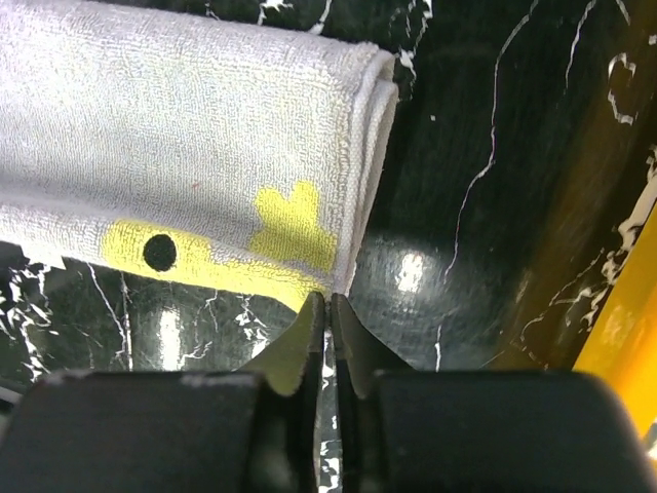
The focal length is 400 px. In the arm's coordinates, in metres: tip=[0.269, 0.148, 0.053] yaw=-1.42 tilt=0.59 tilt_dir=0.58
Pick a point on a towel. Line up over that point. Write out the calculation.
Towel: at (181, 148)
Going straight down, the gripper lands at: (329, 301)
Gap right in the picture ≈ -0.071 m
Gap up in the picture ≈ 0.053 m
Picture right, in the arm's axes = (cos(yaw), sin(yaw)) = (cos(-1.42), sin(-1.42)) = (0.150, -0.989)
Picture up, in the arm's axes = (-sin(yaw), cos(yaw)) = (0.989, 0.150)
Move = gap right × picture right + gap up × picture up = -0.071 × (0.150, -0.989) + 0.053 × (0.989, 0.150) = (0.042, 0.078) m
Target = tip + move = (0.269, 0.148) + (0.042, 0.078) = (0.311, 0.226) m
Distance to move = √(0.042² + 0.078²) = 0.089 m
Lined up already (within 0.02 m)? 0.089 ≥ 0.02, so no
